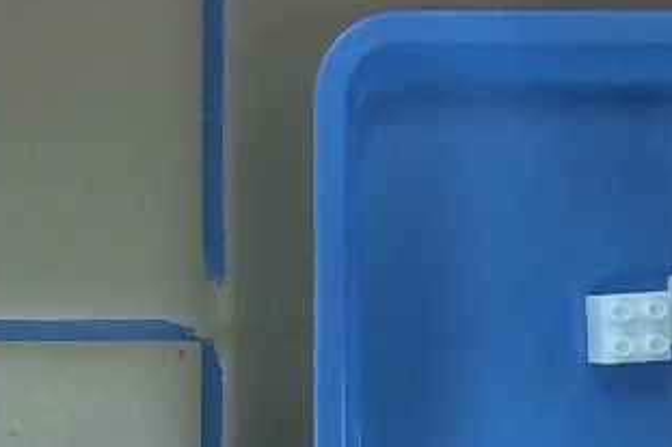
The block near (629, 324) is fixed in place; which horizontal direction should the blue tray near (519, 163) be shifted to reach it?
right
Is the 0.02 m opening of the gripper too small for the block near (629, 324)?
yes
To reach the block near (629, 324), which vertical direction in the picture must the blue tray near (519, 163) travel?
down
